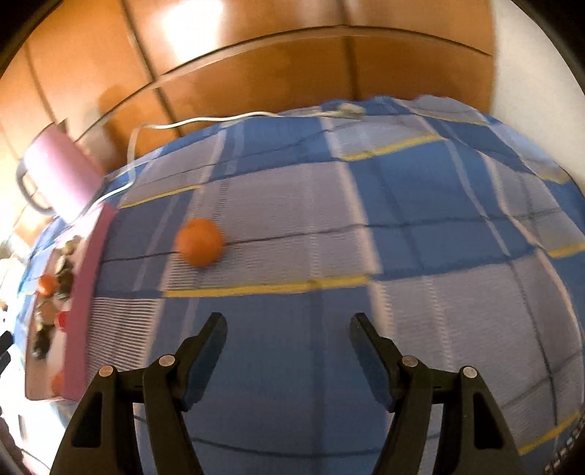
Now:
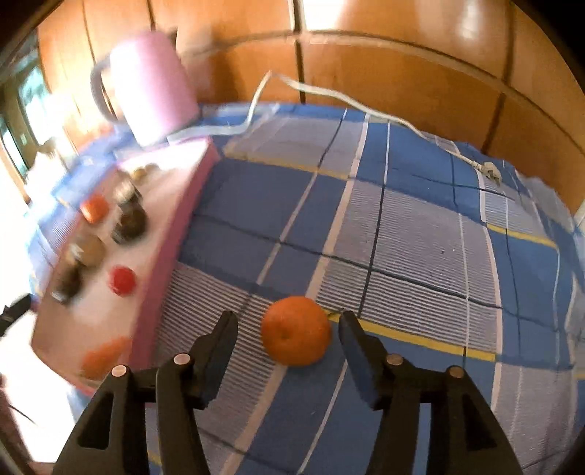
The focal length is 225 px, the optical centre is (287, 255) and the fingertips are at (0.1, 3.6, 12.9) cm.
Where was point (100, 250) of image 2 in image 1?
[53, 310]
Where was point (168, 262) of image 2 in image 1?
[85, 297]
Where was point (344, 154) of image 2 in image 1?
[201, 166]
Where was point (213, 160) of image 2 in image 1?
[110, 216]
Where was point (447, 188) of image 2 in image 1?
[295, 148]
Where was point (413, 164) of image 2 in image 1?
[262, 144]
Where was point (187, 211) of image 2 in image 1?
[96, 260]
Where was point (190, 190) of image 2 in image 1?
[91, 245]
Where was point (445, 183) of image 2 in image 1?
[293, 144]
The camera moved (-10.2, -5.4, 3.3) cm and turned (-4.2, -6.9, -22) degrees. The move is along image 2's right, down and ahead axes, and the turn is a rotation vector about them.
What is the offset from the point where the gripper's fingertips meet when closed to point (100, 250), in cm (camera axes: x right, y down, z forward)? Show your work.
In image 1: (53, 310)
Lens distortion: too large to triangulate
Depth ≈ 18.0 cm
Right of the camera ≈ -20.1 cm
Down from the camera ≈ -0.5 cm
From the fingertips = (right, down, depth) - fingertips = (-20.1, -0.5, 18.0) - (0.1, 3.6, 12.9) = (-20.2, -4.1, 5.1) cm
Between the fingers? no
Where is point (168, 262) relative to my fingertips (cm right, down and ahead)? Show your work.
In image 1: (85, 297)
Lens distortion: too large to triangulate
Depth ≈ 16.2 cm
Right of the camera ≈ -9.5 cm
Down from the camera ≈ 0.6 cm
From the fingertips = (right, down, depth) - fingertips = (-9.5, 0.6, 16.2) - (0.1, 3.6, 12.9) = (-9.6, -3.0, 3.3) cm
Between the fingers? no
